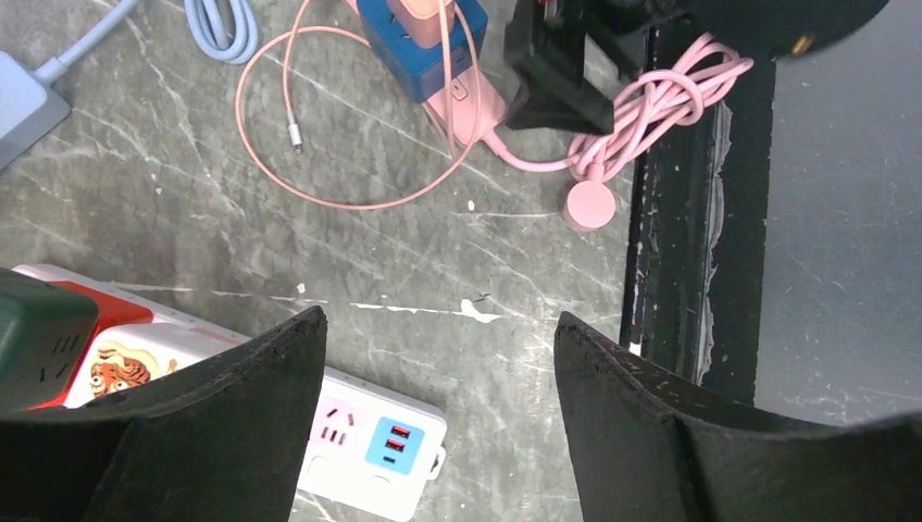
(1) Taking the plug at (33, 106) as the fixed target, in which direction, right or left, must the white power strip at (375, 451) travel within the frame? Format: JSON
Solution: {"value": "left"}
(2) Does the plug at (33, 106) need to move down or up in the image so that it reaches the white power strip at (375, 451)? Format: JSON
Solution: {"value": "down"}
